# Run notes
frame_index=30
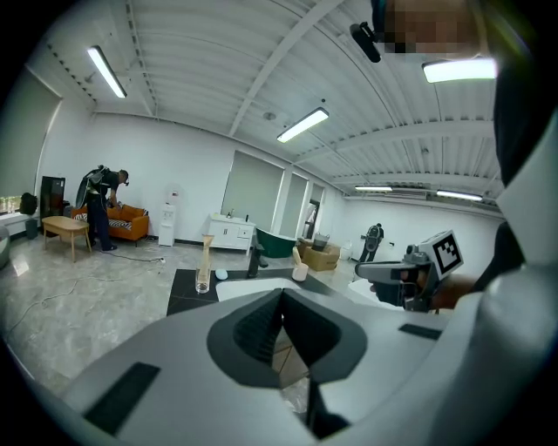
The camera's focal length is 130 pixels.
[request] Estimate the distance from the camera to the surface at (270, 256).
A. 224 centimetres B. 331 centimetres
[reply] B
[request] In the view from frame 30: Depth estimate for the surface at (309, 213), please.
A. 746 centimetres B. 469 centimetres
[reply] B
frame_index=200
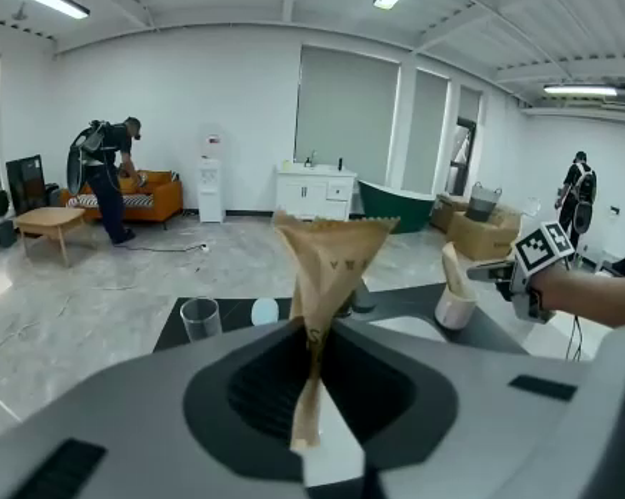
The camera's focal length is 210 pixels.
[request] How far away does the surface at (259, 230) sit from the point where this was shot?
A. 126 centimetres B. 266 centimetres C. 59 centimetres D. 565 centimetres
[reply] B
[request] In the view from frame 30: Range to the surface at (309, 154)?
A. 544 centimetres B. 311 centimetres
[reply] B
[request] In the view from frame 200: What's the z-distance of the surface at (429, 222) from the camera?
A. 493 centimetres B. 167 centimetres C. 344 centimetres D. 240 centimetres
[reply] C
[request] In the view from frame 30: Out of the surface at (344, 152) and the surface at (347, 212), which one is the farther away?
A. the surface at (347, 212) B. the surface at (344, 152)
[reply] A
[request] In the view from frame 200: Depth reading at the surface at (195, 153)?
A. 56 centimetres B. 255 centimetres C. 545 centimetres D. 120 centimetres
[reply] B
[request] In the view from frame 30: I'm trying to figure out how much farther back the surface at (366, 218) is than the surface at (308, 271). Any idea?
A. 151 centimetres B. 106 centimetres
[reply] A
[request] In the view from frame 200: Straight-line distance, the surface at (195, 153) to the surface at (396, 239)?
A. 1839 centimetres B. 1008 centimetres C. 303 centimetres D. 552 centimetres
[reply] C
